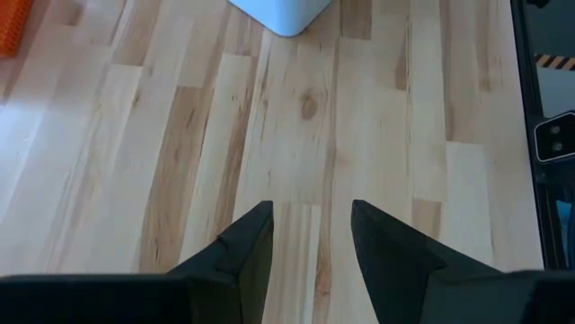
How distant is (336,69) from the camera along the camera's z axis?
34.6 cm

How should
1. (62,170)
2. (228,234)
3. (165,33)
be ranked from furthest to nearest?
(165,33) → (62,170) → (228,234)

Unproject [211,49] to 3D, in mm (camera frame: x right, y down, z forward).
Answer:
(-93, -138, 347)

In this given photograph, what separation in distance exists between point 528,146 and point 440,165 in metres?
0.110

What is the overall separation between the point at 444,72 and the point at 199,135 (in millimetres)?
300

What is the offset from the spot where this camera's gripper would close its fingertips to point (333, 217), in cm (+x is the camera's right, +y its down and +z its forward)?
(3.5, 3.5, 18.9)

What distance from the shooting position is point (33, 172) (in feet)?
0.977

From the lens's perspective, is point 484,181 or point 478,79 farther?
point 478,79

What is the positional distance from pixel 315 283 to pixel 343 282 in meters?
0.027

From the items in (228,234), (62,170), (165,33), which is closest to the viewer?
(228,234)

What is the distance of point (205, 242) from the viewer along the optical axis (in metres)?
0.286

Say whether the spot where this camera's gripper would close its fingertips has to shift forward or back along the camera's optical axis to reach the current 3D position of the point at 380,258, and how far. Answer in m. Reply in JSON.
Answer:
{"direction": "back", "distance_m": 0.029}

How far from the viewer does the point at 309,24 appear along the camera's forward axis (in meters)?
0.363

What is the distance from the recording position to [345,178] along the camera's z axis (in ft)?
1.019

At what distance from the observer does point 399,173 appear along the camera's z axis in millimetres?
315

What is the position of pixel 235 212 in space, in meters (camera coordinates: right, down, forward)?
(-0.055, 0.049, 0.296)

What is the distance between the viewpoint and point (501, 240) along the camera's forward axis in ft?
0.984

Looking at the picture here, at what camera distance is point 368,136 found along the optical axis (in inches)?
12.78

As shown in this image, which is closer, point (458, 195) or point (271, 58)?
point (458, 195)

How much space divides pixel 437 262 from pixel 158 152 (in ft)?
0.993

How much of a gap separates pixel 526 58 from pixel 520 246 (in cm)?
23.5

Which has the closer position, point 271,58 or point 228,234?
point 228,234

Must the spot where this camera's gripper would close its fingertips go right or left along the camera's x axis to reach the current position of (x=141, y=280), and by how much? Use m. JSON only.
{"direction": "left", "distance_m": 0.028}

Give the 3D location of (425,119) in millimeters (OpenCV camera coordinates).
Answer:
(156, -52, 334)

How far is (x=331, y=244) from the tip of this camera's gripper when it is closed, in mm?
194

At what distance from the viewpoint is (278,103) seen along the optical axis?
0.331m

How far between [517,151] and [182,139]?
376 millimetres
